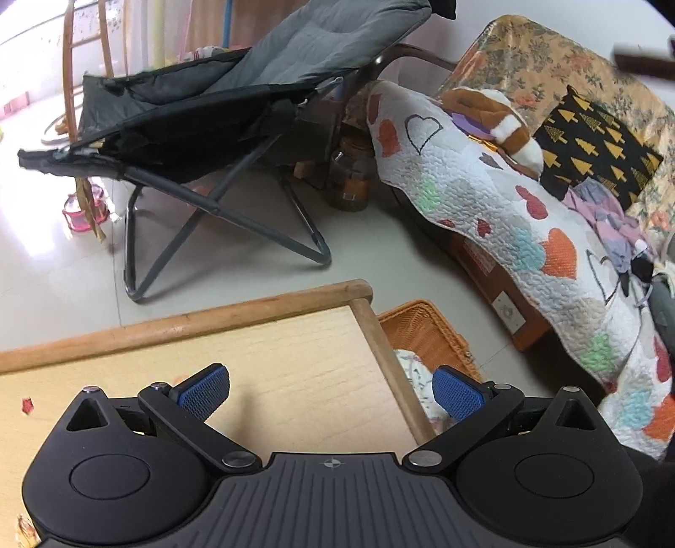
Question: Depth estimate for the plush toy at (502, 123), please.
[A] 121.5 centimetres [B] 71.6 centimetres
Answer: [B]

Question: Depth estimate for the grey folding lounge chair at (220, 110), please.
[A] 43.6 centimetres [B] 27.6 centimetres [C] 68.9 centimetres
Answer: [A]

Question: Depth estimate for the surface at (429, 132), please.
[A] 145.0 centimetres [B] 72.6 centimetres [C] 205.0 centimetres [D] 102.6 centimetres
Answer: [B]

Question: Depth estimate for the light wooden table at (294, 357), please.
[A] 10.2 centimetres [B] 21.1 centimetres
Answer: [B]

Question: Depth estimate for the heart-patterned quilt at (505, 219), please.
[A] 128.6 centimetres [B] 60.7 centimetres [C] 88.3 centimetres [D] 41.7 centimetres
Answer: [B]

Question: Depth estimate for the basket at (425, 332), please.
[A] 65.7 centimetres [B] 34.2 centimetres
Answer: [A]

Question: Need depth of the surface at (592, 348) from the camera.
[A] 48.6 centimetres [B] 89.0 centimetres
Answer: [A]

